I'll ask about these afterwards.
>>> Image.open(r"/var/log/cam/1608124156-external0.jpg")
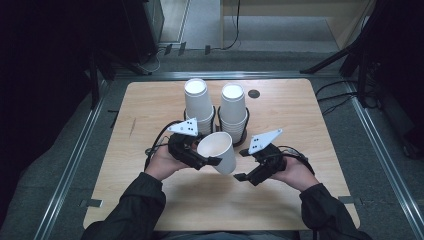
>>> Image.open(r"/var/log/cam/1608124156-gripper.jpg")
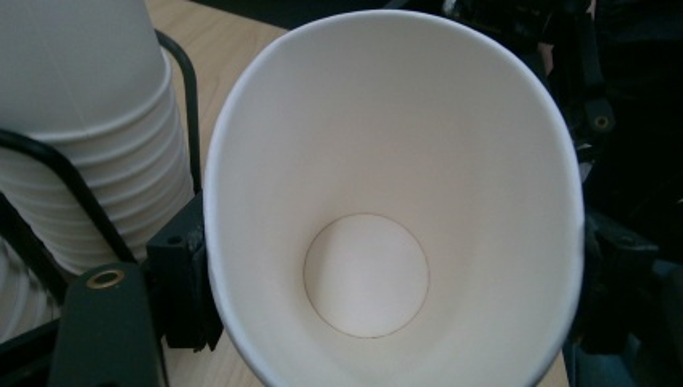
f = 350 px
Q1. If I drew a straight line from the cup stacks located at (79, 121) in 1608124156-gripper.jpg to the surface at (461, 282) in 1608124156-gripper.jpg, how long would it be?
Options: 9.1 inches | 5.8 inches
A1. 5.8 inches

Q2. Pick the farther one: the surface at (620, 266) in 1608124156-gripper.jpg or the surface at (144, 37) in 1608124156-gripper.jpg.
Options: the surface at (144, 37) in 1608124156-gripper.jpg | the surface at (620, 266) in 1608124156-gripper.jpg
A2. the surface at (144, 37) in 1608124156-gripper.jpg

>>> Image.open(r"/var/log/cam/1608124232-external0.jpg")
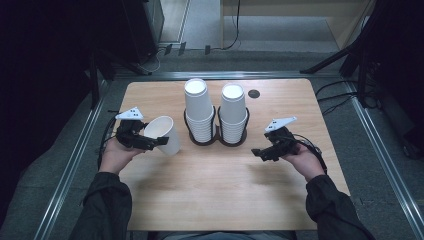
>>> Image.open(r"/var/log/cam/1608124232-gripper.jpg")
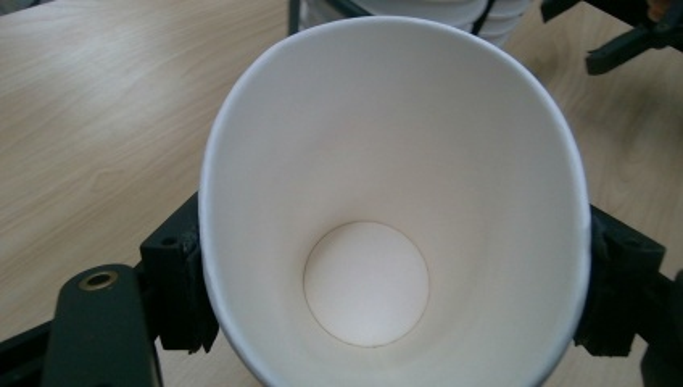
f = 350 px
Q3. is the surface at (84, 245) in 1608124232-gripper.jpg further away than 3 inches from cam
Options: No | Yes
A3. Yes

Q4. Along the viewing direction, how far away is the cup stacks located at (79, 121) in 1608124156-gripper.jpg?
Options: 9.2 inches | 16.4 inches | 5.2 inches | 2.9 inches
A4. 5.2 inches

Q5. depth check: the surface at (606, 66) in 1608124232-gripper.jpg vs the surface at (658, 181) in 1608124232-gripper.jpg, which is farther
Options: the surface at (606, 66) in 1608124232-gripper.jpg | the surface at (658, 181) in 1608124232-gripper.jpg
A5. the surface at (658, 181) in 1608124232-gripper.jpg

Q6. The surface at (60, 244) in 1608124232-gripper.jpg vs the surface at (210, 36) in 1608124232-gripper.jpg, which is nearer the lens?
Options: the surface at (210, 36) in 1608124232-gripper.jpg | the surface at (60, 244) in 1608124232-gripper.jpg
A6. the surface at (60, 244) in 1608124232-gripper.jpg

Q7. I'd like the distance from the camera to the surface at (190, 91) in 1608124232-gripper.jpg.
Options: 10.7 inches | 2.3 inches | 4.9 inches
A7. 10.7 inches

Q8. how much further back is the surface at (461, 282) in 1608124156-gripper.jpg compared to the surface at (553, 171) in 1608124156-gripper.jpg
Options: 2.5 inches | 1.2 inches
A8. 1.2 inches

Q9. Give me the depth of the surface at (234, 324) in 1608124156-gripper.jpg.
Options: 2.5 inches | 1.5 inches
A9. 2.5 inches

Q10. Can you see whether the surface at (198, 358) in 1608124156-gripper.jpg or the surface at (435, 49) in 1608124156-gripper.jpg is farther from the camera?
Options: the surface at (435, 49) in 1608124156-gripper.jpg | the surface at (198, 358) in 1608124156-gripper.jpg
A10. the surface at (198, 358) in 1608124156-gripper.jpg

